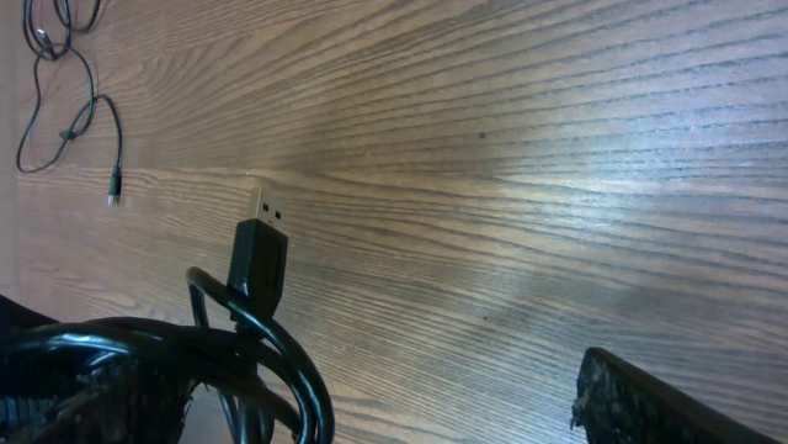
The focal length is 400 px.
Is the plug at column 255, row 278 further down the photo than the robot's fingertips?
No.

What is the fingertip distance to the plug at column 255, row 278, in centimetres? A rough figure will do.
Approx. 5 centimetres.

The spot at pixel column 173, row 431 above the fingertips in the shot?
No.

